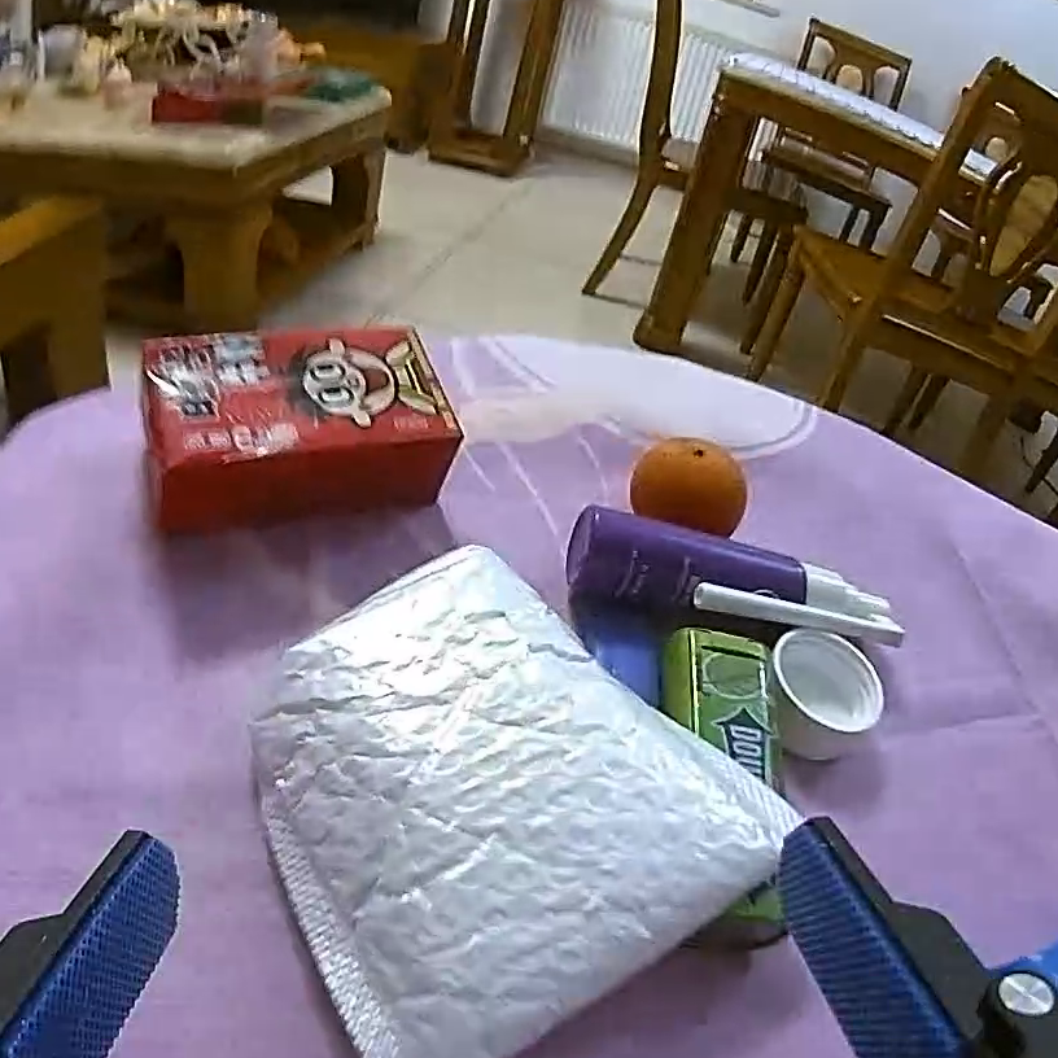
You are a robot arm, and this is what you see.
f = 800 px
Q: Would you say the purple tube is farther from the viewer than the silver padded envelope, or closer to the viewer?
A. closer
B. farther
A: B
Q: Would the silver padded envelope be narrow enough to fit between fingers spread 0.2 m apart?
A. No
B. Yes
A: B
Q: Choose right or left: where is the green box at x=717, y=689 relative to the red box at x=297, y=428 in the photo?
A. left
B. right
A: B
